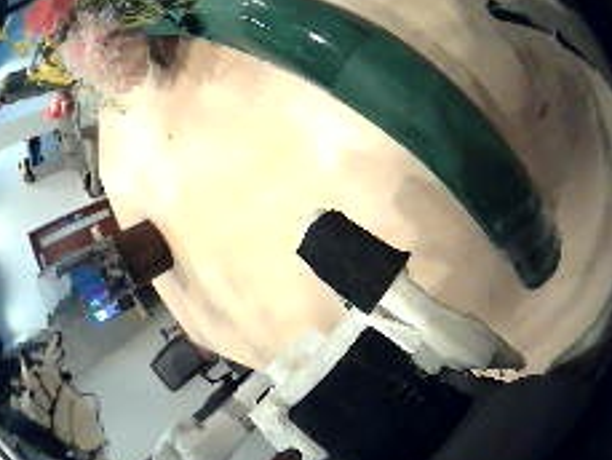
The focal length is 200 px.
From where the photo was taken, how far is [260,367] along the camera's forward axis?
0.371 metres

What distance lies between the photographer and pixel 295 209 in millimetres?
154

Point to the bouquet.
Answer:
(110, 52)

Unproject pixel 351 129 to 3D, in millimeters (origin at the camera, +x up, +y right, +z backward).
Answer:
(57, 28, -109)

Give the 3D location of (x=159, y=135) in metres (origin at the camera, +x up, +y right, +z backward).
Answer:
(0.120, -0.185, -0.197)

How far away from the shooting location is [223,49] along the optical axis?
0.112 metres

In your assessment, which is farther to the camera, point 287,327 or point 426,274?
point 287,327

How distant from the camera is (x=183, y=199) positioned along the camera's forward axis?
0.229m

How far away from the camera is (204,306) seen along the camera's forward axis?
0.364 m

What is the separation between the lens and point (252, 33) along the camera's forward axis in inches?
2.19

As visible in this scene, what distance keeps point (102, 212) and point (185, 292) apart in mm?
4443

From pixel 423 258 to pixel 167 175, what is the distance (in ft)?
0.964

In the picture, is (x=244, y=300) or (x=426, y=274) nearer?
(x=426, y=274)

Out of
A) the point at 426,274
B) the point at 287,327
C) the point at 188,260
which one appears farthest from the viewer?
the point at 188,260

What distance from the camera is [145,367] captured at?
155.3 centimetres

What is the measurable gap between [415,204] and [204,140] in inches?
7.18

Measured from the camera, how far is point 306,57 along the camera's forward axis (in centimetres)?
5.8

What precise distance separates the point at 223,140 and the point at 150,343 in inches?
110.34
